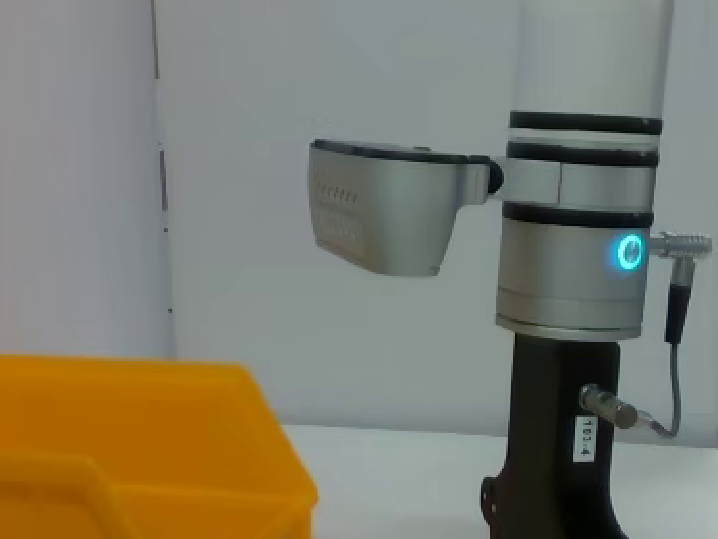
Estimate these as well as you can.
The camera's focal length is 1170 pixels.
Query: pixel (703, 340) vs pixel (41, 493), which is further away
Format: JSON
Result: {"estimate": "pixel (703, 340)"}
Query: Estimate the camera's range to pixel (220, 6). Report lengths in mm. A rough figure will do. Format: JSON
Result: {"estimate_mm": 847}
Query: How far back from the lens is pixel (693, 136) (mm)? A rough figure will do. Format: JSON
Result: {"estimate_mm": 766}
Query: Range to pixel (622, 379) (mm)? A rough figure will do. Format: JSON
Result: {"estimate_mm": 807}
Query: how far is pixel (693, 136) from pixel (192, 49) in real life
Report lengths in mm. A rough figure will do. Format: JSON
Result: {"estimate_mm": 358}
